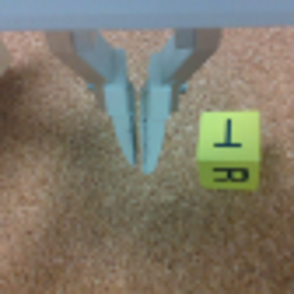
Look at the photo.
Planning a pinch grasp on the yellow block: how wide is it (metres)? Answer in JSON.

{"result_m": 0.034}

